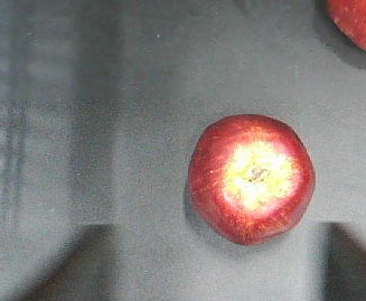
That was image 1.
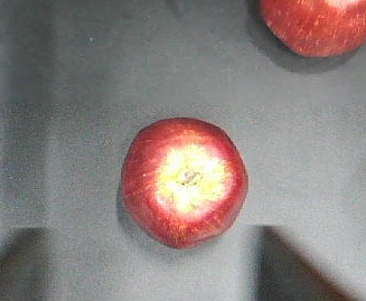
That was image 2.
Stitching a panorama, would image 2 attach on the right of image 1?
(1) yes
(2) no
1
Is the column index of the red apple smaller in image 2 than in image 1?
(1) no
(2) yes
2
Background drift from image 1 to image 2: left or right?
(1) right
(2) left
2
